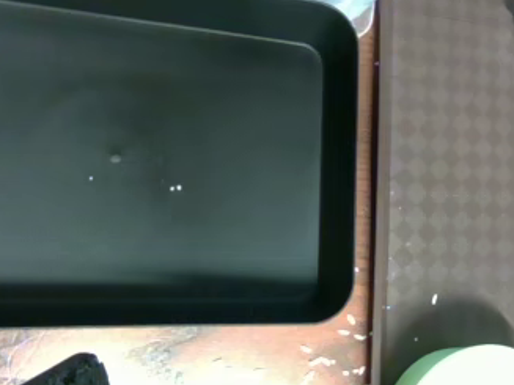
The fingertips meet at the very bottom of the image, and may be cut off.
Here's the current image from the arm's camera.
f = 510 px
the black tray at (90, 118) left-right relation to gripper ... left
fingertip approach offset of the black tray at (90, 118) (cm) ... 21.0
